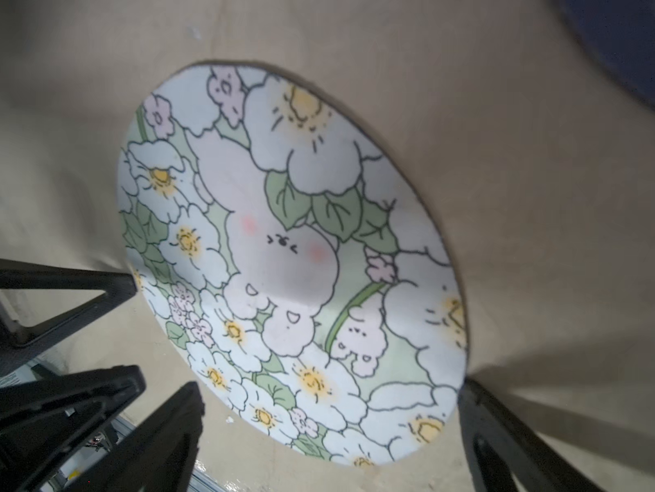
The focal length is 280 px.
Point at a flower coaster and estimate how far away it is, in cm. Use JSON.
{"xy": [292, 264], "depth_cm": 9.9}
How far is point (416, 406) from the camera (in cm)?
10.0
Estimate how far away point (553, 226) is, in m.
0.060
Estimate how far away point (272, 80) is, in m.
0.075
